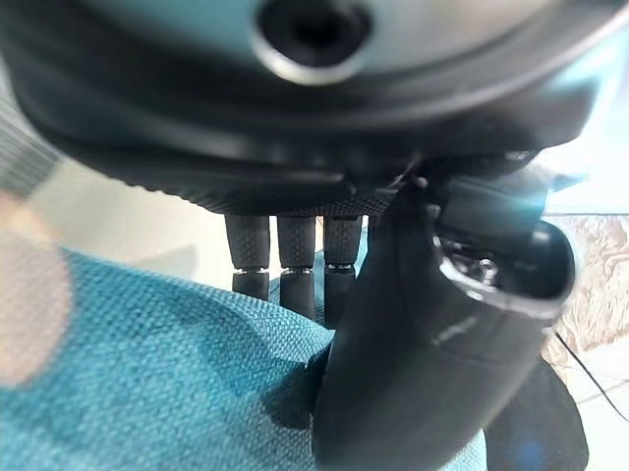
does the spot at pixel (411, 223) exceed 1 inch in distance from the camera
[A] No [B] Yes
B
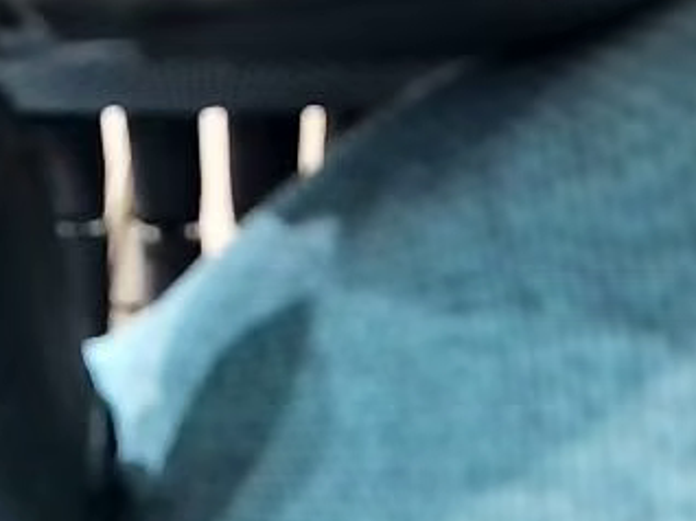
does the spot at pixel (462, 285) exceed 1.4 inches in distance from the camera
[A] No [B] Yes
B
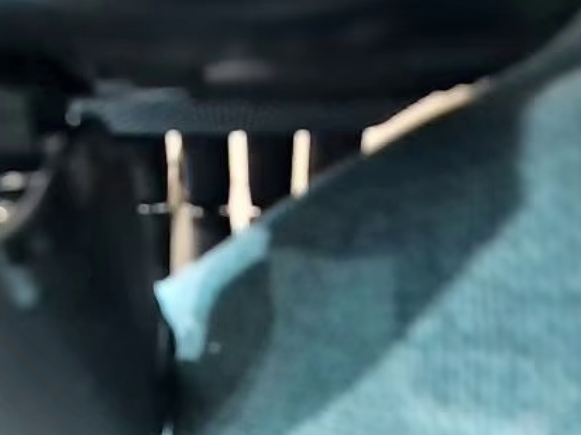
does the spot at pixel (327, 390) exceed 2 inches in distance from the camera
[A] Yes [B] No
A
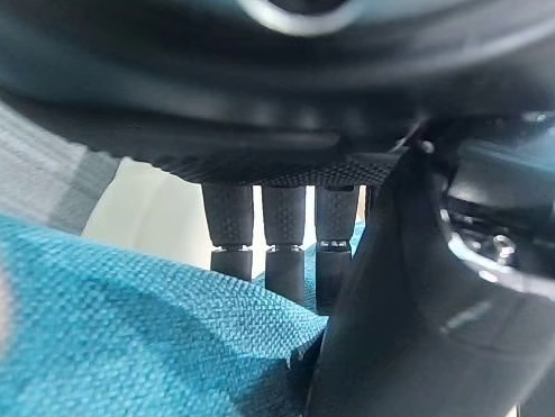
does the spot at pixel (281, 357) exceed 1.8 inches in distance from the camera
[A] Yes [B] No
A
